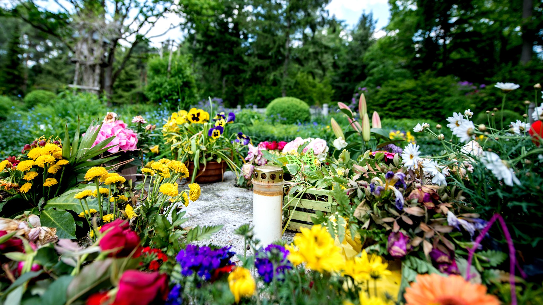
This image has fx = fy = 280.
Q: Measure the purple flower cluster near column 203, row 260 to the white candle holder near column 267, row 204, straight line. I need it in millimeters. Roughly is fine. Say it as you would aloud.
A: Two hundred thirty-one millimetres.
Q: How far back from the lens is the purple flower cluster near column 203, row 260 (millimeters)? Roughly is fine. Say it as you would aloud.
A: Four hundred fifty-two millimetres.
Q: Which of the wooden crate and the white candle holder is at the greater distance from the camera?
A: The wooden crate.
